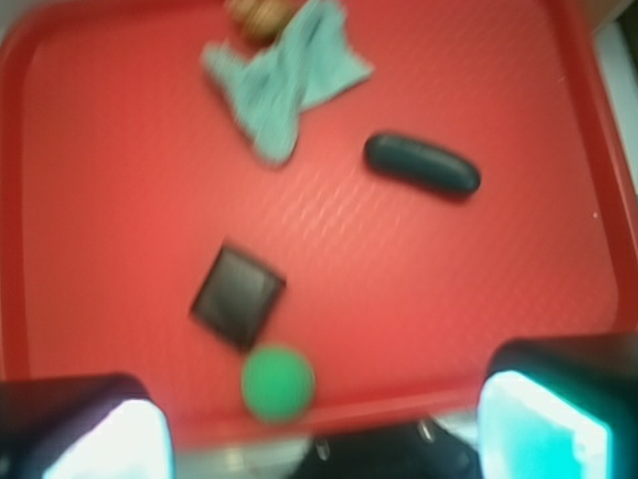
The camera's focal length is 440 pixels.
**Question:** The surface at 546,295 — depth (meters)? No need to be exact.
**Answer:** About 0.28 m.

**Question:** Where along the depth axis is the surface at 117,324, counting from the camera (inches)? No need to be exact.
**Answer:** About 11 in.

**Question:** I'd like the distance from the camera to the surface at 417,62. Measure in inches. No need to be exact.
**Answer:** About 12 in.

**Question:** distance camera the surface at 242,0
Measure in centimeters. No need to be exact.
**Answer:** About 29 cm.

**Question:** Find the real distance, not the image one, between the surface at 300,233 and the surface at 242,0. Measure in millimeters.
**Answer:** About 161 mm.

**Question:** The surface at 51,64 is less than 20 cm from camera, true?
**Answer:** No.

